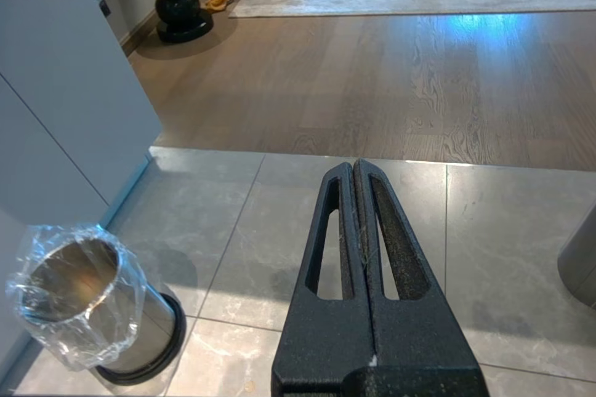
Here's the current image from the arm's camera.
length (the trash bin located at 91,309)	37cm
